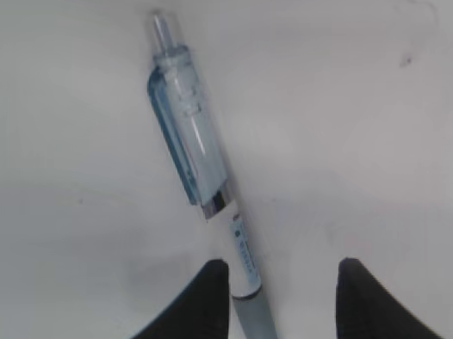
Operator: how far from the pen are the gripper tips right now
Round it.
Robot: 7cm.
